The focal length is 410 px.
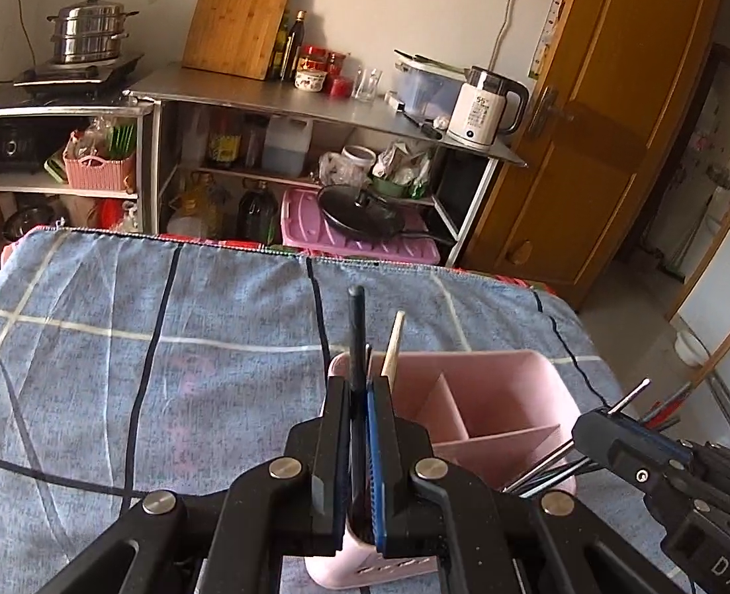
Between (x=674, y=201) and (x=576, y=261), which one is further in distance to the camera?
(x=674, y=201)

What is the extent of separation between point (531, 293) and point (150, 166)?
1028 mm

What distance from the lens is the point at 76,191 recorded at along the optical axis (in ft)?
3.150

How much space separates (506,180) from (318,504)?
4.733 ft

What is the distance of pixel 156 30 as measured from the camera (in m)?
1.078

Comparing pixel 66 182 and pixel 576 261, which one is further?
pixel 576 261

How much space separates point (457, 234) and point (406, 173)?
326 mm

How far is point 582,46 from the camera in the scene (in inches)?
40.55

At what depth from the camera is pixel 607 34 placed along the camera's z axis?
994 mm

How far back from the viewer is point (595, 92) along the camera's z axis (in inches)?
45.04

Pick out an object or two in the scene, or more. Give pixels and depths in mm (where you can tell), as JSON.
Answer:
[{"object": "black chopstick", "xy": [358, 330]}, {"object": "pink divided utensil holder", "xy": [499, 389], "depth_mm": 256}, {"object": "pale wooden chopstick", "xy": [394, 343]}]

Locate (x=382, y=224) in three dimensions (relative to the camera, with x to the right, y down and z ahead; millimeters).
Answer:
(59, -238, 1324)

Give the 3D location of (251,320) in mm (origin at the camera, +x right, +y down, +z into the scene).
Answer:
(-113, 24, 393)

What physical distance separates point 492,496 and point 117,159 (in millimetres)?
1220

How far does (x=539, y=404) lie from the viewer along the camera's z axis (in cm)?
24.7

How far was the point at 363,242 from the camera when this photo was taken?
1.308 meters

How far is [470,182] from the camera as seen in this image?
1330 mm

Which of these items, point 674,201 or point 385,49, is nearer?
point 385,49
